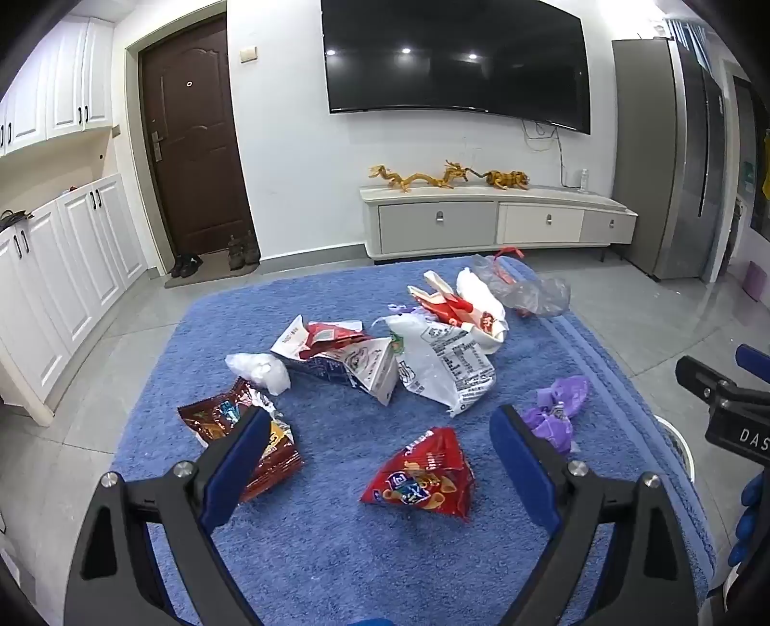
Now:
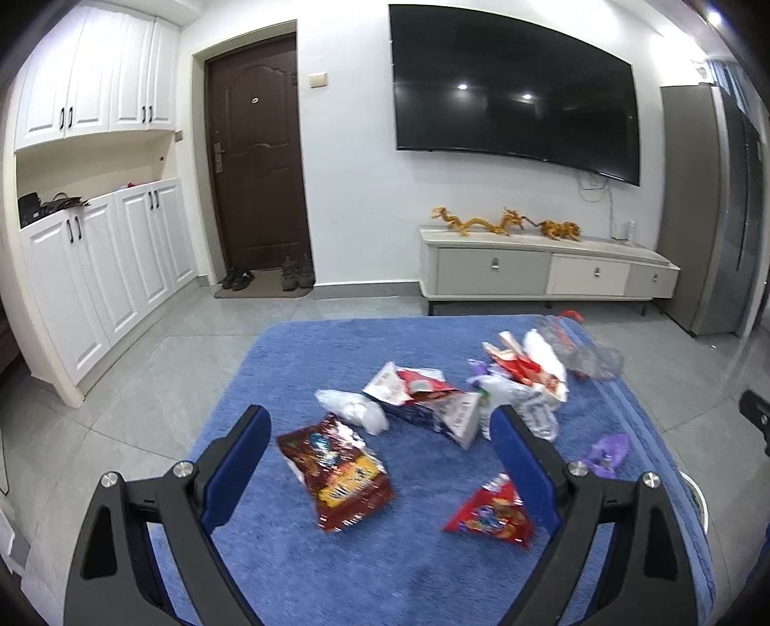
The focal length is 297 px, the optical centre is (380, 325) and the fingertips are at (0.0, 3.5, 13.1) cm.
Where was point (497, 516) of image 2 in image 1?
[420, 483]
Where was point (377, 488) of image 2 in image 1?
[282, 455]
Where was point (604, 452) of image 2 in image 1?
[555, 398]
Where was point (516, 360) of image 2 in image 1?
[446, 303]
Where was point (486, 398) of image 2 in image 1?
[399, 343]
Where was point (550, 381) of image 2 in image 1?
[484, 320]
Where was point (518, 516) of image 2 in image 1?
[446, 483]
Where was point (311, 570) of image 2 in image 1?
[226, 551]
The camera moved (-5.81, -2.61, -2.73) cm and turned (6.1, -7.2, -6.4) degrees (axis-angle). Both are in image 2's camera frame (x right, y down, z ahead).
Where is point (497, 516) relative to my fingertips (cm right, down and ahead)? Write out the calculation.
In image 1: (420, 483)
Lens distortion: too large to triangulate
Estimated depth ≈ 17.7 cm
Right of the camera ≈ 8.9 cm
Down from the camera ≈ 14.4 cm
From the fingertips = (right, down, depth) - fingertips = (8.9, 14.4, 17.7) - (0.0, 3.5, 13.1) = (8.9, 10.9, 4.6) cm
Would closing now pinch that exact spot? no
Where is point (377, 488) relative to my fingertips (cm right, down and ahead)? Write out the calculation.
In image 1: (282, 455)
Lens distortion: too large to triangulate
Estimated depth ≈ 22.4 cm
Right of the camera ≈ -0.3 cm
Down from the camera ≈ 13.7 cm
From the fingertips = (right, down, depth) - fingertips = (-0.3, 13.7, 22.4) - (0.0, 3.5, 13.1) = (-0.3, 10.2, 9.3) cm
Would closing now pinch that exact spot? no
